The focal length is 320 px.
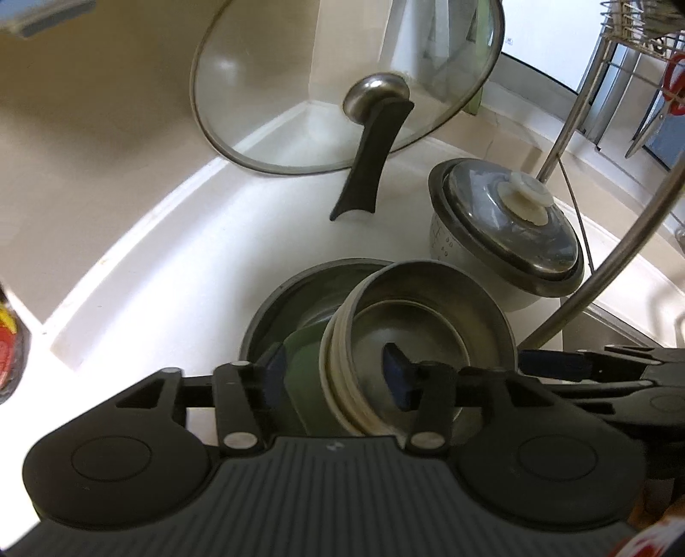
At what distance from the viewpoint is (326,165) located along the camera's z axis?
0.425 m

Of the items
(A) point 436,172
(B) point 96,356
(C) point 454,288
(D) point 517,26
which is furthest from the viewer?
(D) point 517,26

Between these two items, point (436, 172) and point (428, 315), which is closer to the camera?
point (428, 315)

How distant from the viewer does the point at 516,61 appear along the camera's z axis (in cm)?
39.7

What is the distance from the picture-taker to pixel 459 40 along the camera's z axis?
0.312 metres

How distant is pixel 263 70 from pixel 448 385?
0.374m

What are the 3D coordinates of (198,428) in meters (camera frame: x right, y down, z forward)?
(-0.101, 0.118, 0.200)

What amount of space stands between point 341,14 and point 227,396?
1.539 ft

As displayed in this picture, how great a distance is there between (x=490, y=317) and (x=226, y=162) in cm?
29.7

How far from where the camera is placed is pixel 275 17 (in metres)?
0.276

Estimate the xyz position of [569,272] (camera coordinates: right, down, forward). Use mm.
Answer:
(227, 3, 247)

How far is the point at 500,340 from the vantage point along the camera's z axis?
0.547 feet

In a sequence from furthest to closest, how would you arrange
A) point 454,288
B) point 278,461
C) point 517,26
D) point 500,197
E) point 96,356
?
point 517,26, point 500,197, point 96,356, point 454,288, point 278,461

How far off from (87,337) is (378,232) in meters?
0.320

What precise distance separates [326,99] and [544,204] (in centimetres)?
35.1

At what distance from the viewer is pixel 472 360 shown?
181 mm

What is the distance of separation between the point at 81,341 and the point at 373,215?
0.341 meters

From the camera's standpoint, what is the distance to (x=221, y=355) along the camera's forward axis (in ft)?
0.804

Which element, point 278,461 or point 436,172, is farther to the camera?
point 436,172

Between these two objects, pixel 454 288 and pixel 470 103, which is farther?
pixel 470 103

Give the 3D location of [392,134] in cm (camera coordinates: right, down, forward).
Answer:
(5.5, -12.8, 28.0)

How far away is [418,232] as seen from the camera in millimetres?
377

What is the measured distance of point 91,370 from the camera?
0.680ft
